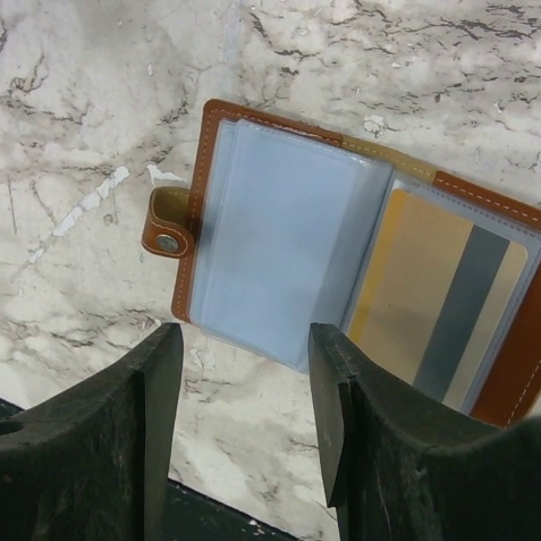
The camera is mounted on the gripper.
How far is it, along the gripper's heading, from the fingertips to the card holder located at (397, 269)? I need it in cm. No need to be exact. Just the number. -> 3
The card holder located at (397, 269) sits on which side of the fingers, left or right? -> right
